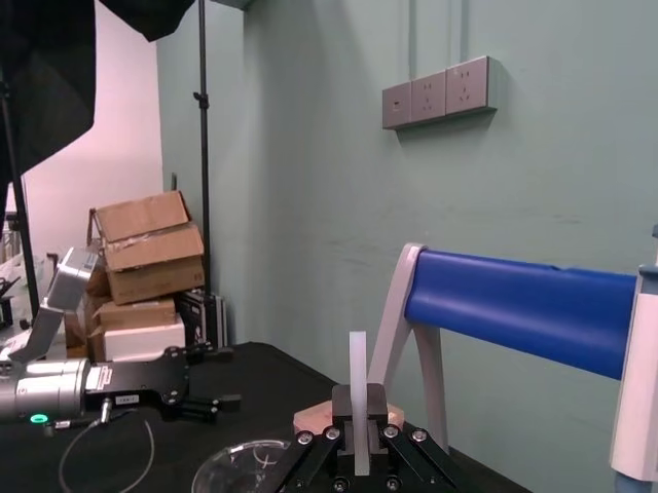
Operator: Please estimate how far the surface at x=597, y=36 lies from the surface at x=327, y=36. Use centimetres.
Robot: Roughly 69.6 cm in a straight line.
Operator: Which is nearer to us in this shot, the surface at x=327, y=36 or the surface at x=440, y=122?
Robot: It looks like the surface at x=440, y=122 is nearer.
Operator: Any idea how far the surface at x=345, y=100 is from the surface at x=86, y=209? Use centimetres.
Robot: They're about 192.6 cm apart.
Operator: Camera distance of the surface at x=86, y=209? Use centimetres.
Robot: 230.9 cm, roughly.
